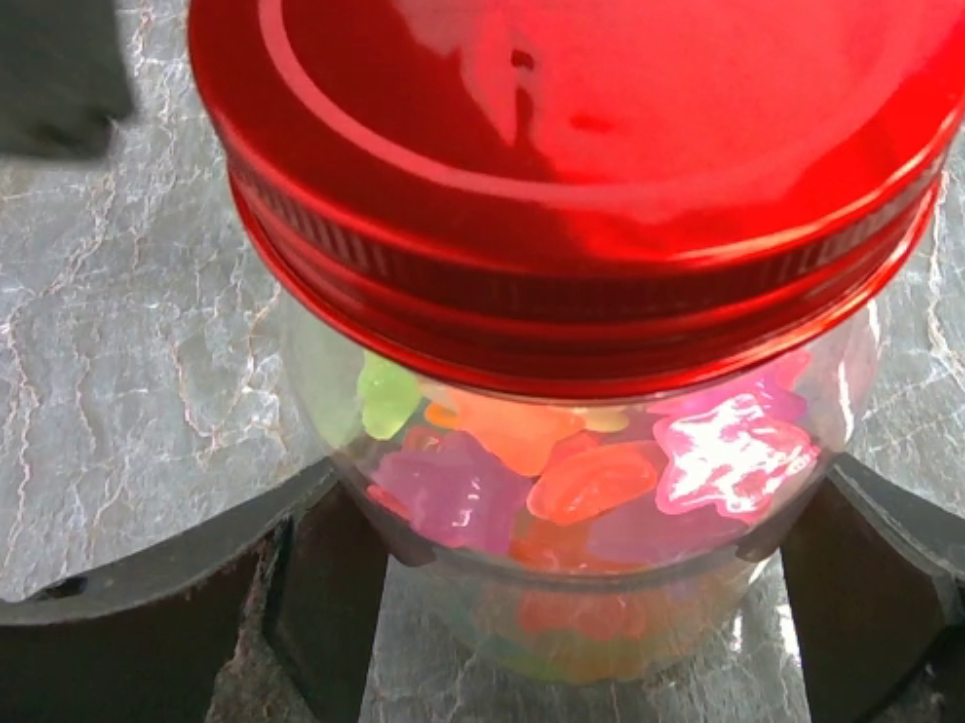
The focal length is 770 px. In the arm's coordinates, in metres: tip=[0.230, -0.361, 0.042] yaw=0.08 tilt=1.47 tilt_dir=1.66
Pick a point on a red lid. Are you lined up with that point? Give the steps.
Red lid: pixel (572, 137)
Spot straight below the gripper: (589, 441)
Gap right in the picture ≈ 0.010 m (measured in the arm's xy plane; from this camera angle, the point appears left of the landing spot)
Gap up in the picture ≈ -0.027 m (measured in the arm's xy plane; from this camera angle, the point appears above the landing spot)
Picture right, in the arm's axes = (cos(yaw), sin(yaw)) = (cos(0.08), sin(0.08)) = (0.997, 0.080)
Picture up, in the arm's axes = (-sin(yaw), cos(yaw)) = (-0.080, 0.997)
Move = gap right × picture right + gap up × picture up = 0.010 × (0.997, 0.080) + (-0.027) × (-0.080, 0.997) = (0.012, -0.026) m
New position = tip + move = (0.230, -0.361) + (0.012, -0.026) = (0.242, -0.387) m
Length of the move = √(0.012² + (-0.026)²) = 0.029 m
Lined up (within 0.02 m)? 0.029 ≥ 0.02, so no
